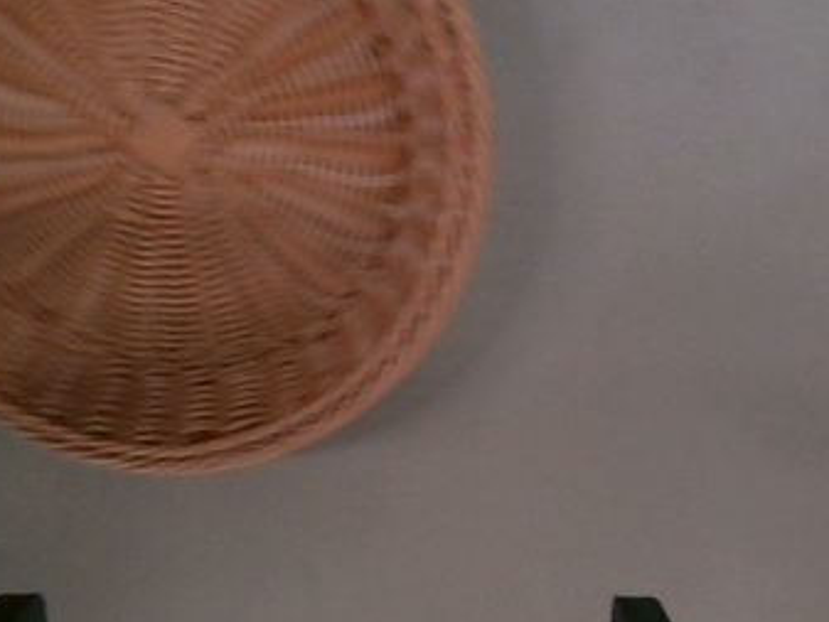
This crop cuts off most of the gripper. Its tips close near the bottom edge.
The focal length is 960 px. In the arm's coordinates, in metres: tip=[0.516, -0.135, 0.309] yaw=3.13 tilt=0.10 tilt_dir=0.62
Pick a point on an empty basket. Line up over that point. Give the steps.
Empty basket: pixel (148, 119)
Where the gripper would land: (421, 295)
Error right in the picture: about -0.127 m
Error up in the picture: about 0.076 m
Picture right, in the arm's axes = (cos(yaw), sin(yaw)) = (cos(3.13), sin(3.13)) = (-1.000, 0.012)
Picture up, in the arm's axes = (-sin(yaw), cos(yaw)) = (-0.012, -1.000)
Move = error right * picture right + error up * picture up = -0.127 * (-1.000, 0.012) + 0.076 * (-0.012, -1.000) = (0.126, -0.078) m
Target = tip + move = (0.516, -0.135) + (0.126, -0.078) = (0.642, -0.213) m
Distance to move = sqrt(0.126^2 + (-0.078)^2) = 0.148 m
Lined up to begin with (within 0.02 m)? 0.148 >= 0.02, so no
